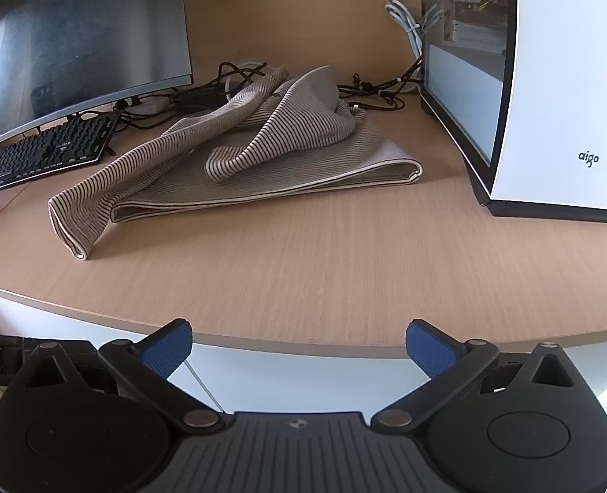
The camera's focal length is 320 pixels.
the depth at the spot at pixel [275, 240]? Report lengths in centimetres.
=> Its depth is about 27.5 centimetres.
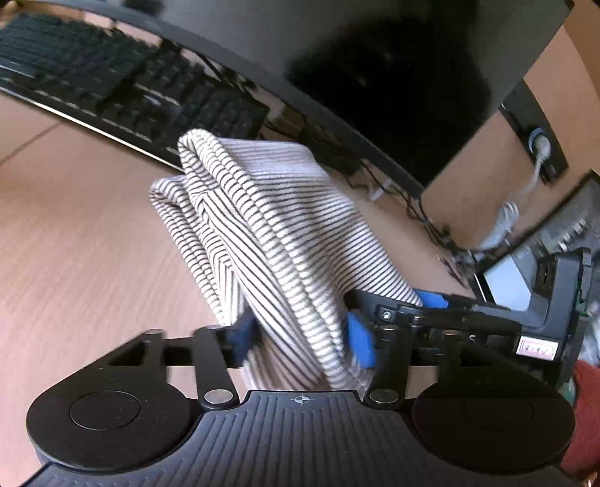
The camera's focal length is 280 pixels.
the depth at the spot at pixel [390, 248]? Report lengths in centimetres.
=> Its depth is about 39.2 centimetres.
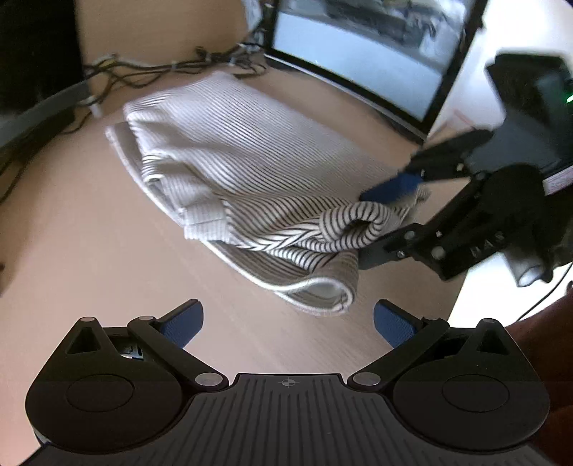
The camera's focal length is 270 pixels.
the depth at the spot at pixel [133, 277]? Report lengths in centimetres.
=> Its depth is about 18.3 centimetres.
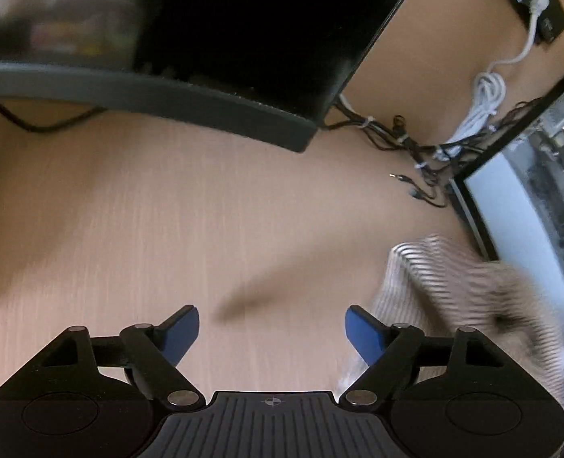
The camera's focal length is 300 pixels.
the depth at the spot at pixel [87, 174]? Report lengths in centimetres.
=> Its depth is about 17.1 centimetres.
